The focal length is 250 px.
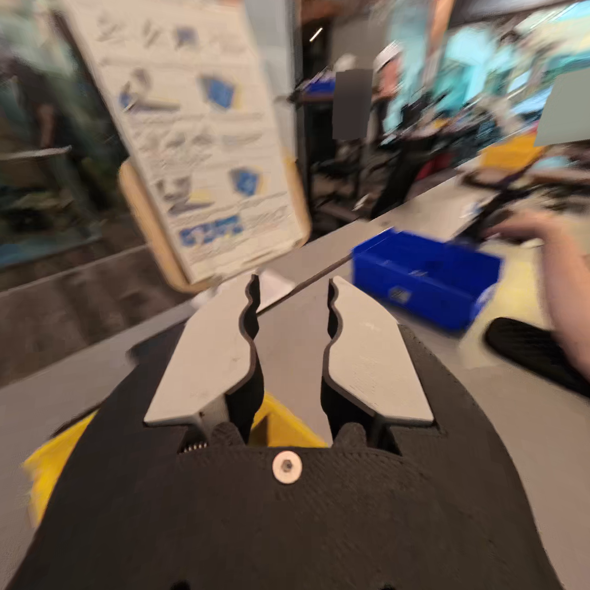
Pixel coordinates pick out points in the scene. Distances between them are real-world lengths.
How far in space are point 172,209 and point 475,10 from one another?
23.520ft

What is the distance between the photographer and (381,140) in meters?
4.293

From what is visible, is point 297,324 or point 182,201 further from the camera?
point 297,324

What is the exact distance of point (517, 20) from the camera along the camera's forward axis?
14.414ft

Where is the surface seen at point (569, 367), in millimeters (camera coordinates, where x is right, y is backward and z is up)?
(466, -420, -123)

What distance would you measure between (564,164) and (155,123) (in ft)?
8.047

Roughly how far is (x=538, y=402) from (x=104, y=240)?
11.531 ft

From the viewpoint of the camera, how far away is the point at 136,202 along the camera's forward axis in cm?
37.9

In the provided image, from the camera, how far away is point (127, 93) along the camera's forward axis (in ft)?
1.165

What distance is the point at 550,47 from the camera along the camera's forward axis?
4366mm

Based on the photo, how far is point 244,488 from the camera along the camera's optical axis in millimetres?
47

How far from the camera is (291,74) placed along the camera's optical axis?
495.9cm

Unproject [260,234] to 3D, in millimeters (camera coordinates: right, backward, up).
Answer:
(-71, -516, 125)

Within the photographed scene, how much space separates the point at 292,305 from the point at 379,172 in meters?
5.229

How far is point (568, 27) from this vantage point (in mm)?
4166

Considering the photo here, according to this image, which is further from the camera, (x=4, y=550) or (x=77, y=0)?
(x=77, y=0)

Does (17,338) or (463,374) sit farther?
(17,338)

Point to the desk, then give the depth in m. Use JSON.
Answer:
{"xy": [287, 338], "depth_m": 0.518}
